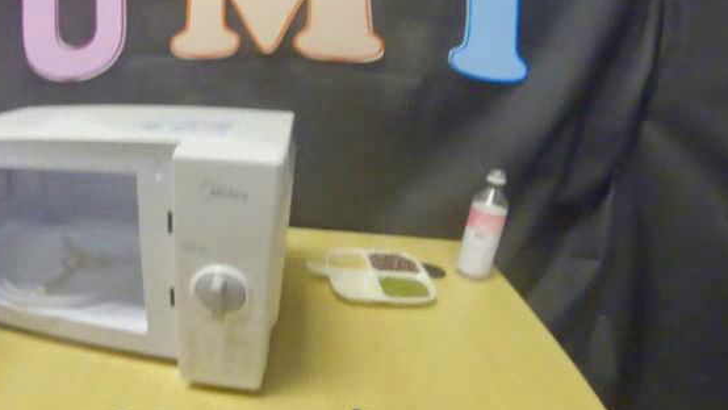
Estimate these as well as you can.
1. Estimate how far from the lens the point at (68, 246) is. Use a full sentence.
The z-distance from the camera to the point at (68, 246) is 458 millimeters.
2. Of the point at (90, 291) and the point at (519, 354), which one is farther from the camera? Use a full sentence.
Between the point at (519, 354) and the point at (90, 291), the one lying at greater depth is the point at (519, 354).
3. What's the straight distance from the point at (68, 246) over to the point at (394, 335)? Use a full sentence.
In the real scene, the point at (68, 246) and the point at (394, 335) are separated by 453 millimeters, point to point.
